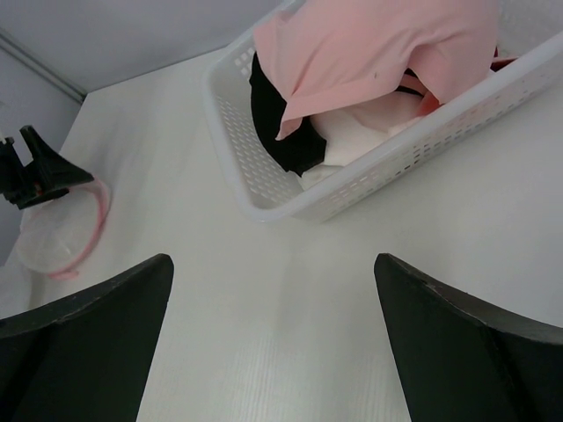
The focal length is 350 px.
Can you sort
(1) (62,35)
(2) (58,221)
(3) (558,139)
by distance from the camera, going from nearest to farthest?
1. (3) (558,139)
2. (2) (58,221)
3. (1) (62,35)

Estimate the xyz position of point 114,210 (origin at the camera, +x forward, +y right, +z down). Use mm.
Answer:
(578, -281, -6)

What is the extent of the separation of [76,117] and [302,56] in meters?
0.842

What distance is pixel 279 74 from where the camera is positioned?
317 mm

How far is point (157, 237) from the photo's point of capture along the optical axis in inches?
19.57

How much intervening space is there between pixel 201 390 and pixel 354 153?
29.1 cm

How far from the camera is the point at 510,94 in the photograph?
0.920 ft

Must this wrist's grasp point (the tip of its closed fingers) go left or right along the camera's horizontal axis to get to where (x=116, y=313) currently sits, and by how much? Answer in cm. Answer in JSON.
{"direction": "left", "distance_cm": 4.3}

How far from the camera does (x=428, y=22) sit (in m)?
0.224

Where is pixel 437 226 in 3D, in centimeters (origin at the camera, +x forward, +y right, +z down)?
(31.7, 14.4, 1.1)

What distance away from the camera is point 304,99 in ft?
0.920

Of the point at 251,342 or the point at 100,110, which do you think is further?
the point at 100,110

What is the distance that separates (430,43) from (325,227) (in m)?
0.200

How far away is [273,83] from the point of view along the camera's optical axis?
1.116 feet

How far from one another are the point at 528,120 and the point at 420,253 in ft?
0.527

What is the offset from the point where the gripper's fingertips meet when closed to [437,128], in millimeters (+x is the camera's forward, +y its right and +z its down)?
(99, 117, -82)

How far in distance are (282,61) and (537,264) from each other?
26.9cm

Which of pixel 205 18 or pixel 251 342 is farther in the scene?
pixel 205 18

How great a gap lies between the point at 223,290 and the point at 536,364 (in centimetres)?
36.8

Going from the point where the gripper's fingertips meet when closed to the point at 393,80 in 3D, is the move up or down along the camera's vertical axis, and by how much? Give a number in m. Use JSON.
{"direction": "up", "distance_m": 0.112}

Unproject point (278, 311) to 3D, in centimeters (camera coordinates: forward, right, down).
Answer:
(35.8, -0.3, 10.1)

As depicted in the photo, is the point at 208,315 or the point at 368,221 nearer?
the point at 368,221

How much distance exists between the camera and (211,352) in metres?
0.377

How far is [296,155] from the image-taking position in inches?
14.04

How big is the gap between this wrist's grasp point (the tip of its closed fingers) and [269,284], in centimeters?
23.4

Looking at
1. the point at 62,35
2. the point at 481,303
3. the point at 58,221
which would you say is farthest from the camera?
the point at 62,35

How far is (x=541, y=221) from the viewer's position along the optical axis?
27.9 cm
